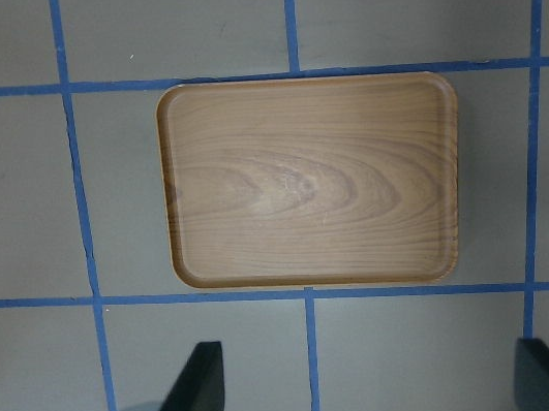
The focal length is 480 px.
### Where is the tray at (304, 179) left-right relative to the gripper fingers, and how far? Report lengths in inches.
1.6 in to the left

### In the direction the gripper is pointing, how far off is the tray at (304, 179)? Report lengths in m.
0.357 m

